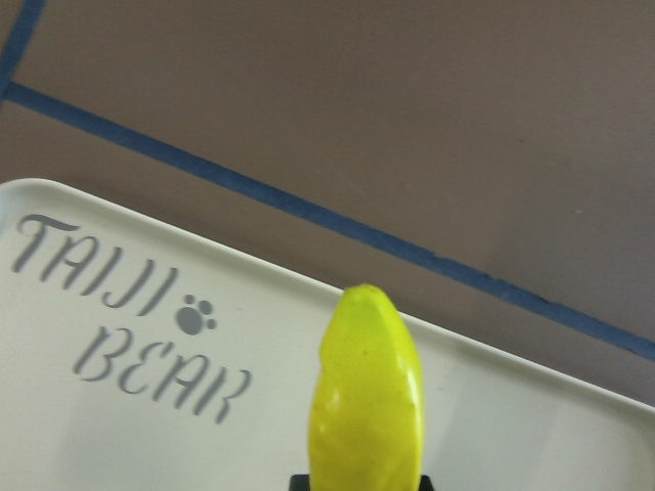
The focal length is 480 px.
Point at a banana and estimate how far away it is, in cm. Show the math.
Location: (366, 425)
Endpoints: (316, 387), (422, 387)
Size in pixels = 422 - 316 = 106 px
True size ≈ 3.4 cm
Depth = focal length * true size / size in pixels = 480 * 3.4 / 106 = 15.4 cm
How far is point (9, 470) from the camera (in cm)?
22.3
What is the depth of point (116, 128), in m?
0.241
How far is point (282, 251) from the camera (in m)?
0.246
